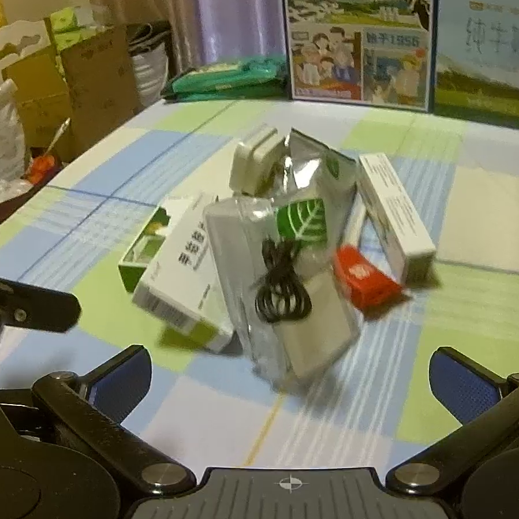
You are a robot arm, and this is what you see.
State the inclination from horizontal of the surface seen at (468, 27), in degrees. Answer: 89 degrees
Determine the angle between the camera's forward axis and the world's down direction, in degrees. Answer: 50 degrees
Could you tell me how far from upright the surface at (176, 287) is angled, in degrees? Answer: 54 degrees
